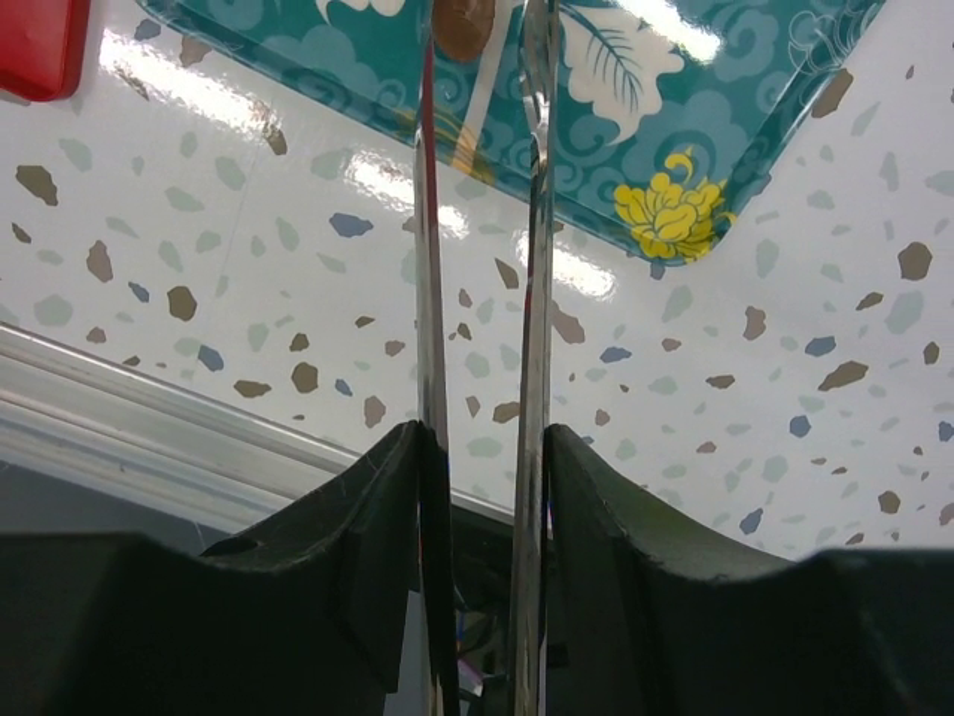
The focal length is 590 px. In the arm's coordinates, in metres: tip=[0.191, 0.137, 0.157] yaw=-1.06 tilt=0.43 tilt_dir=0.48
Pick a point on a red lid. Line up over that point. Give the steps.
Red lid: pixel (40, 30)
Going straight down, the gripper lands at: (482, 267)
Error right in the image ~ -0.176 m
Error up in the image ~ 0.101 m
Image right, in the arm's axes = (cos(yaw), sin(yaw)) = (cos(-1.06), sin(-1.06)) = (0.489, -0.872)
Image up, in the arm's axes = (-sin(yaw), cos(yaw)) = (0.872, 0.489)
Move = error right * image right + error up * image up = -0.176 * (0.489, -0.872) + 0.101 * (0.872, 0.489) = (0.002, 0.203) m
New position = tip + move = (0.191, 0.137) + (0.002, 0.203) = (0.193, 0.340) m
Distance to move = sqrt(0.002**2 + 0.203**2) = 0.203 m
Lined up before moving (within 0.02 m)? 0.203 >= 0.02, so no
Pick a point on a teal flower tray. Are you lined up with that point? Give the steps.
Teal flower tray: pixel (683, 96)
Going straight down, the gripper lands at: (482, 267)
Error right in the image ~ 0.086 m
Error up in the image ~ 0.077 m
Image right, in the arm's axes = (cos(yaw), sin(yaw)) = (cos(-1.06), sin(-1.06)) = (0.489, -0.872)
Image up, in the arm's axes = (-sin(yaw), cos(yaw)) = (0.872, 0.489)
Move = error right * image right + error up * image up = 0.086 * (0.489, -0.872) + 0.077 * (0.872, 0.489) = (0.109, -0.037) m
New position = tip + move = (0.191, 0.137) + (0.109, -0.037) = (0.300, 0.100) m
Distance to move = sqrt(0.109**2 + (-0.037)**2) = 0.115 m
Lined up (within 0.02 m)? 0.115 >= 0.02, so no
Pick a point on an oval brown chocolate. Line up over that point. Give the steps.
Oval brown chocolate: pixel (455, 33)
Going straight down, the gripper lands at: (482, 267)
Error right in the image ~ -0.010 m
Error up in the image ~ 0.099 m
Image right, in the arm's axes = (cos(yaw), sin(yaw)) = (cos(-1.06), sin(-1.06)) = (0.489, -0.872)
Image up, in the arm's axes = (-sin(yaw), cos(yaw)) = (0.872, 0.489)
Move = error right * image right + error up * image up = -0.010 * (0.489, -0.872) + 0.099 * (0.872, 0.489) = (0.081, 0.057) m
New position = tip + move = (0.191, 0.137) + (0.081, 0.057) = (0.272, 0.194) m
Distance to move = sqrt(0.081**2 + 0.057**2) = 0.099 m
Lined up before moving (within 0.02 m)? 0.099 >= 0.02, so no
